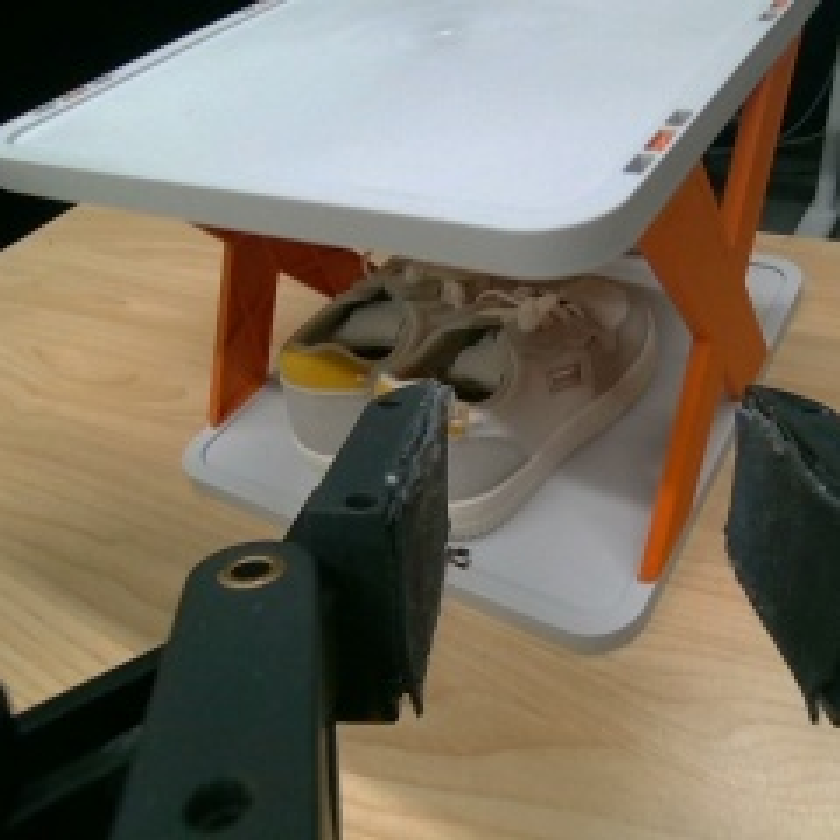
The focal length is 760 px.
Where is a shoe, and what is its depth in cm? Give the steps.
Location: (544, 355)
Edges: (467, 309), (572, 449)
Size in the image = √((572 - 467)² + (449 - 309)²) = 175 px
True size ≈ 7.4 cm
Distance = focal length · true size / size in the image = 760 · 7.4 / 175 = 32.1 cm
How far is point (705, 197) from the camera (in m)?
0.226
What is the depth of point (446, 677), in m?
0.278
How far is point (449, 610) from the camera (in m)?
0.299
